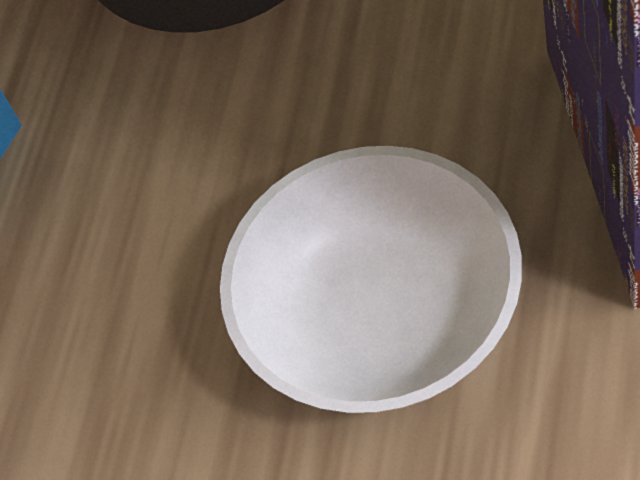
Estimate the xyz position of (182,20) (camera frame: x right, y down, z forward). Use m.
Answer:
(-0.043, -0.069, 0.480)

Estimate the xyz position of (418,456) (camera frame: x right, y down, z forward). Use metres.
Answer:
(0.026, 0.056, 0.398)

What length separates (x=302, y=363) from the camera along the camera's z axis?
1.344 feet

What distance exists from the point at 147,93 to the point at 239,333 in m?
0.107

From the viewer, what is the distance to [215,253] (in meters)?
0.441

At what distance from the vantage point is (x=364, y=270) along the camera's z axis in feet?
1.394

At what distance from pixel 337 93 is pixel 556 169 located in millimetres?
72

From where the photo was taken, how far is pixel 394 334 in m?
0.413

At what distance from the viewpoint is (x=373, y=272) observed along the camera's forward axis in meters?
0.424

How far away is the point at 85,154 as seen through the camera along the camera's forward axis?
467 mm

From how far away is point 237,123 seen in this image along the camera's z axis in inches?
18.24

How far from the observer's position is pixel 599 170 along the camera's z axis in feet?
1.340

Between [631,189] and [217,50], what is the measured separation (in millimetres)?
164

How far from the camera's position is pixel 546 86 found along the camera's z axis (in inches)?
17.74

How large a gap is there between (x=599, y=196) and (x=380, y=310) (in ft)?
0.223

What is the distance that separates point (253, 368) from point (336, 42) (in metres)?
0.124

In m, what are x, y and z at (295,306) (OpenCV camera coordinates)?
(-0.007, 0.018, 0.422)

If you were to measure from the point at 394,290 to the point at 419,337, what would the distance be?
1.6 cm
